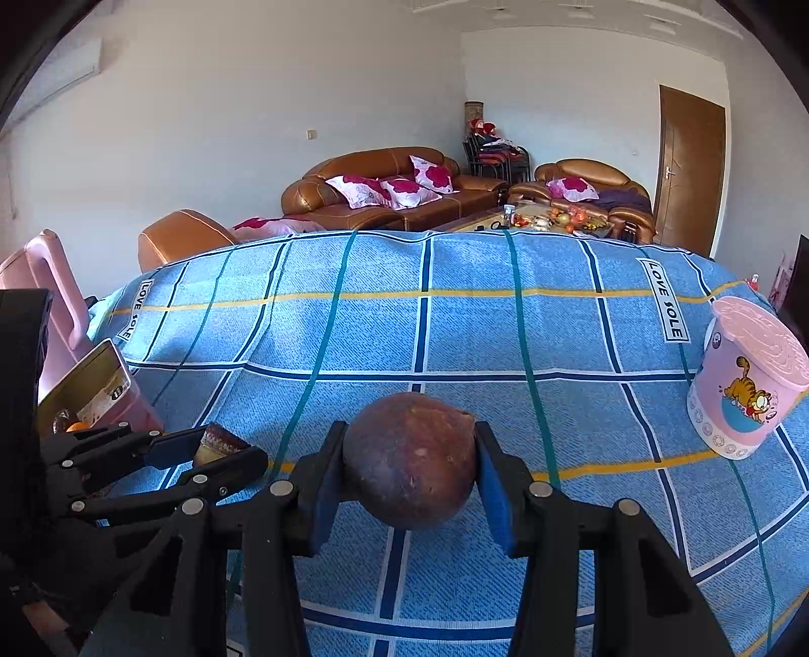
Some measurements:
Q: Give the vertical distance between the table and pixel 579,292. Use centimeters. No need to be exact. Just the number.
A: 3
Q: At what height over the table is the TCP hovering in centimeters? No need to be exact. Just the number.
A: 4
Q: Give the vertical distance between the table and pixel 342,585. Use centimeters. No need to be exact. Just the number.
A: 0
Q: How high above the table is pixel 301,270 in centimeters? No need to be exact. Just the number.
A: 4
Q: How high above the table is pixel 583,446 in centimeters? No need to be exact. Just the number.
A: 0
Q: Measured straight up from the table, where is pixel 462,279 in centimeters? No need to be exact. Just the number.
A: 3
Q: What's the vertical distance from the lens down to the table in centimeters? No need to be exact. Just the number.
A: 15
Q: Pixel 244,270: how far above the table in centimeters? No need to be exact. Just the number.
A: 4
